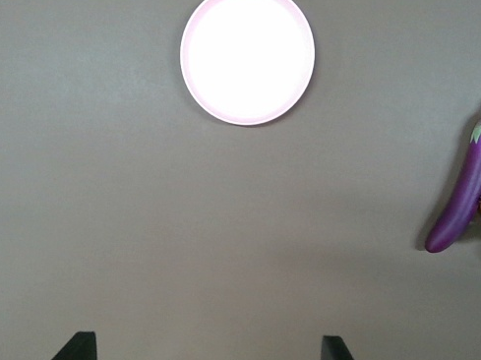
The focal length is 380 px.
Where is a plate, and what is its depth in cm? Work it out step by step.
Position in the image: (246, 47)
Edge pixels: (198, 103), (296, 5)
Size in the image = √((296 − 198)² + (103 − 5)²) = 139 px
True size ≈ 19.8 cm
Depth = focal length × true size ÷ size in the image = 380 × 19.8 ÷ 139 = 54.1 cm
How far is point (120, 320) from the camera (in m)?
0.687
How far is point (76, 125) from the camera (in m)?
0.616
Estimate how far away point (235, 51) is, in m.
0.573
